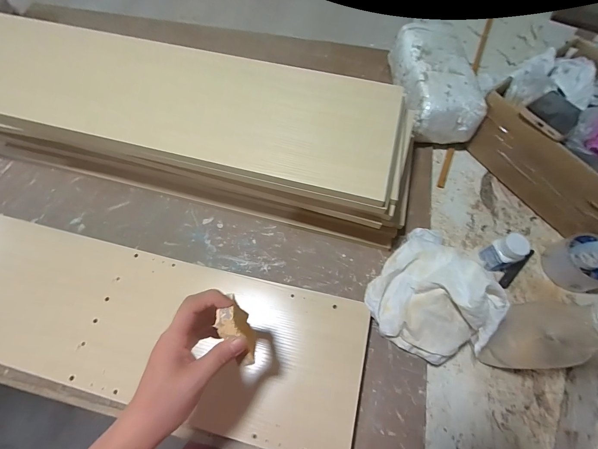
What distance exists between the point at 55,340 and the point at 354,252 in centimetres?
46.6

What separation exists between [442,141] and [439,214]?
0.496 feet

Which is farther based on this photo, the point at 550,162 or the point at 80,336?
the point at 550,162

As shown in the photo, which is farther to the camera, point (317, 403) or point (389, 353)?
point (389, 353)

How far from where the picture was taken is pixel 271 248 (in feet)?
1.674

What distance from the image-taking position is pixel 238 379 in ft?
1.313

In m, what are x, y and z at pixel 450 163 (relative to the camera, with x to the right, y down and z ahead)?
(0.308, -0.124, 0.609)

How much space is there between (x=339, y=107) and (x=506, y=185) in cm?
36.9

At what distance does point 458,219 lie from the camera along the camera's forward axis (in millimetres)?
556

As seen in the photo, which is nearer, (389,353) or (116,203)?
(389,353)

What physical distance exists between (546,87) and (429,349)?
53.5cm

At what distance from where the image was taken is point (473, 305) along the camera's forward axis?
363mm

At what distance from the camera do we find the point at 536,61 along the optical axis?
0.543 metres

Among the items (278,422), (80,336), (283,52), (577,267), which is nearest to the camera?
(278,422)

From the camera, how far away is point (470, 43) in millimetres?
769

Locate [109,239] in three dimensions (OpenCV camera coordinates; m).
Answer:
(-0.331, 0.026, 0.522)

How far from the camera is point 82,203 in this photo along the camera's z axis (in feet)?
1.812

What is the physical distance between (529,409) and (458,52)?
608mm

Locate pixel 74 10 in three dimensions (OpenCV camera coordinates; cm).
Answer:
(-64.2, -61.3, 85.4)

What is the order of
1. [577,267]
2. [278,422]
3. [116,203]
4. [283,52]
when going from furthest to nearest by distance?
[283,52] > [116,203] > [577,267] > [278,422]

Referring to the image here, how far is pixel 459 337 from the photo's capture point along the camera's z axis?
40.4 cm

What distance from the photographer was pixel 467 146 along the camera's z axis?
61.6cm

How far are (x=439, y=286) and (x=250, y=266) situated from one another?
0.932 ft
